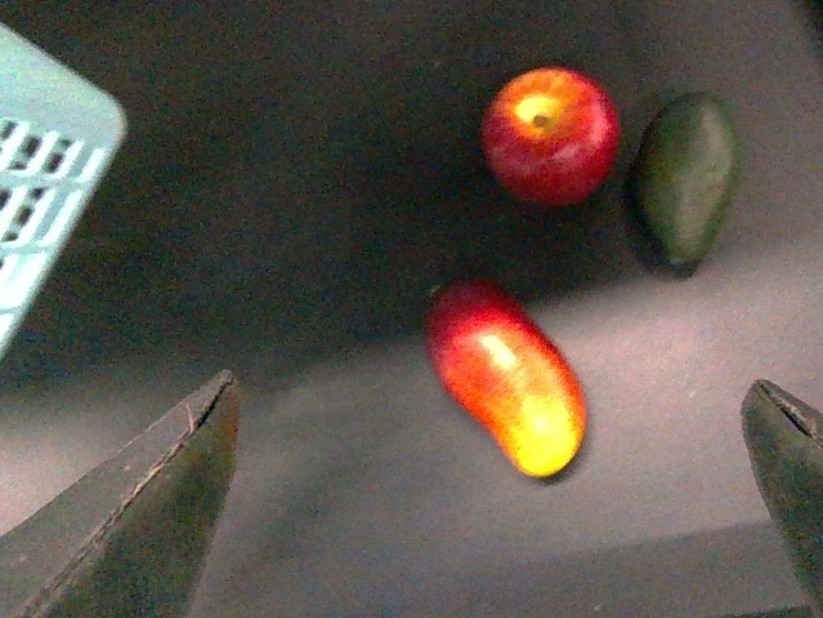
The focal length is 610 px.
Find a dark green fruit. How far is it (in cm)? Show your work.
Pixel: (687, 176)
Opposite edges: (658, 244), (714, 96)
Span in pixels = √((714 - 658)² + (244 - 96)²) = 158 px
True span ≈ 9.1 cm
Depth = focal length × true span / span in pixels = 610 × 9.1 / 158 = 35.1 cm
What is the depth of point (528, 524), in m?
0.35
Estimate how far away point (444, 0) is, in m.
0.47
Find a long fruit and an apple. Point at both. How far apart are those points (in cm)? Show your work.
Long fruit: pixel (507, 375), depth ≈ 33.3 cm
Apple: pixel (551, 137), depth ≈ 34.5 cm
Difference across the image ≈ 13.4 cm
Depth difference = 34.5 - 33.3 = 1.2 cm
Distance = √(difference across the image² + depth difference²) = √(13.4² + 1.2²) = 13.5 cm
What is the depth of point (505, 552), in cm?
34.7
